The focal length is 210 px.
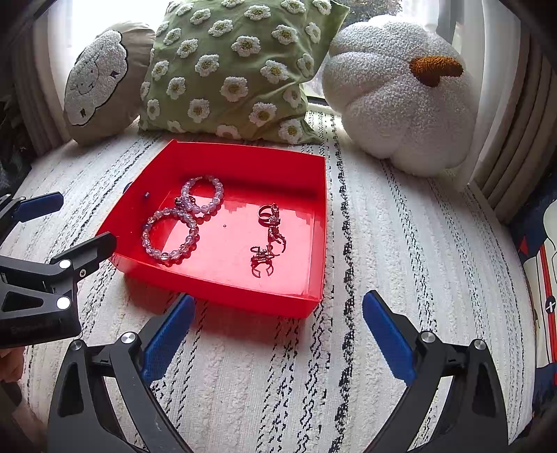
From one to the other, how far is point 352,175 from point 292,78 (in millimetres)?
194

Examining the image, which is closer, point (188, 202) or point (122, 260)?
point (122, 260)

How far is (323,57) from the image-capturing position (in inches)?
12.70

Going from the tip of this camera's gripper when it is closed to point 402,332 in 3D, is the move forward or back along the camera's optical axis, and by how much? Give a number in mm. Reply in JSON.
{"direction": "back", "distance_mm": 63}

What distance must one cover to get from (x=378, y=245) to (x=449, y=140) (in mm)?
243

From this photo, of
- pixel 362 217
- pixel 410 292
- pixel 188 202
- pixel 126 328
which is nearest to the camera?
pixel 126 328

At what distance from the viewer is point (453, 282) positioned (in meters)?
0.206

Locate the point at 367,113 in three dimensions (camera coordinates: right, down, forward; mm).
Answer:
(145, -191, 286)

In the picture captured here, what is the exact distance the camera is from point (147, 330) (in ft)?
0.226

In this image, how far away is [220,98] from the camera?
301 mm

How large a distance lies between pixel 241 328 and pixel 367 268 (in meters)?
0.144

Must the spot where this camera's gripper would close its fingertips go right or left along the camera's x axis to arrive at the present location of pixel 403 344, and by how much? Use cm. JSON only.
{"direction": "right", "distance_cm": 4.5}

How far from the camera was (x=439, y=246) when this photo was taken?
240 mm

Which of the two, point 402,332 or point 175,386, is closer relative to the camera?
point 402,332

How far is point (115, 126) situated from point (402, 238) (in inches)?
24.59

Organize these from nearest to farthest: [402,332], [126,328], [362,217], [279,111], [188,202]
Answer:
[402,332]
[126,328]
[188,202]
[362,217]
[279,111]

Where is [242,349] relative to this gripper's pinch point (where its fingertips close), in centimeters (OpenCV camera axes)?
(-3.1, 6.2, 3.0)

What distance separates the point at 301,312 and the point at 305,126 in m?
0.348

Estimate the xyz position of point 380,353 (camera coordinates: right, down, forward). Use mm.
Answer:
(96, 113, 159)

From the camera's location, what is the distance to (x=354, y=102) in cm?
29.8

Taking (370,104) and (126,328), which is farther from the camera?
(370,104)

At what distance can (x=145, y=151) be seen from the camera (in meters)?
0.334

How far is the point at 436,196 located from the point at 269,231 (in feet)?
1.041

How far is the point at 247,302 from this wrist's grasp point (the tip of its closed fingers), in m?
0.045

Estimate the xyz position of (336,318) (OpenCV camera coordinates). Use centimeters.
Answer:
(5.5, 8.0, 18.1)

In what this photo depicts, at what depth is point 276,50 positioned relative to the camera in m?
0.268

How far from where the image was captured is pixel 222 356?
6.04 inches
